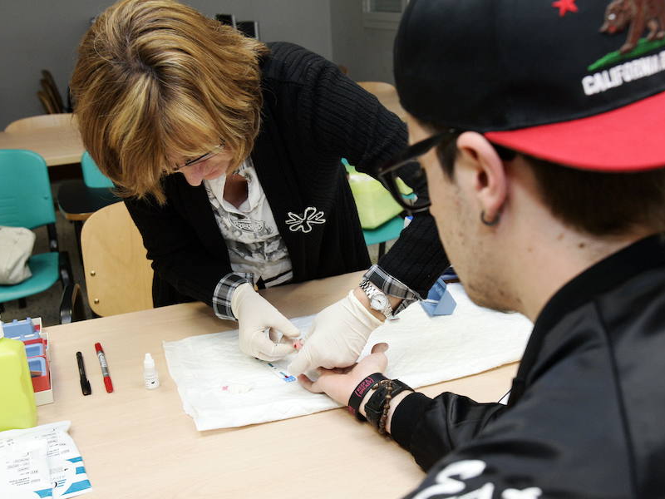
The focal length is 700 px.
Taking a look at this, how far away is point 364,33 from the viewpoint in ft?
18.8

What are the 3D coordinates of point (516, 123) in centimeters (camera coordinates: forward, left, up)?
(59, -16, 11)

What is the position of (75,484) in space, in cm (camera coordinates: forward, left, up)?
(98, 36, -33)

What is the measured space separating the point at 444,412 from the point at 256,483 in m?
0.29

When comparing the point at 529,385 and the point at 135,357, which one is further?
the point at 135,357

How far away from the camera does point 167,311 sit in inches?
60.4

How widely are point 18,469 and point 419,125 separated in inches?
29.8

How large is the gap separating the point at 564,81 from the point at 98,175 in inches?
104

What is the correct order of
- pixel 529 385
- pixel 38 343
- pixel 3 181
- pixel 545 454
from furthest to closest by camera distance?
pixel 3 181 → pixel 38 343 → pixel 529 385 → pixel 545 454

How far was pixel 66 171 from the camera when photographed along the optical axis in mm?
4283

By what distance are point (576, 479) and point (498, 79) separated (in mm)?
323

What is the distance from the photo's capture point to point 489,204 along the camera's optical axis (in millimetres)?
620

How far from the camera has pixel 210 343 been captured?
138cm

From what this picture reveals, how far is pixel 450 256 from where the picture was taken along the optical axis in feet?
2.40

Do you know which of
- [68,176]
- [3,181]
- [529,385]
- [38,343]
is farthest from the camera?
[68,176]

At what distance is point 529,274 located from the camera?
64 centimetres

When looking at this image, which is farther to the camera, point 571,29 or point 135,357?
point 135,357

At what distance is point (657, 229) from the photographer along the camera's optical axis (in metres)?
0.60

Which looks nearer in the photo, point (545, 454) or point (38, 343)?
point (545, 454)

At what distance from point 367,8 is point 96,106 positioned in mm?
4826

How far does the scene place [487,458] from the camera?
22.1 inches

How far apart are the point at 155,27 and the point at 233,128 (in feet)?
0.67

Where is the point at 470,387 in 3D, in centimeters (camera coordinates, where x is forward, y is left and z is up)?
(120, -24, -24)
